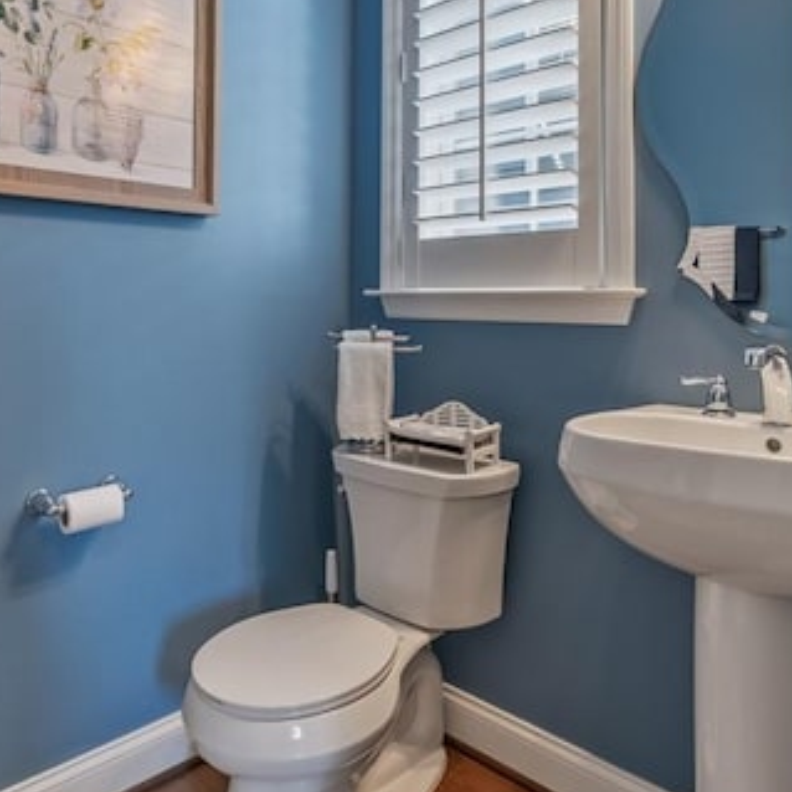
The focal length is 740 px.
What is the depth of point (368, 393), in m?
1.671
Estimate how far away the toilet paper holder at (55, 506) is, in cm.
142.2
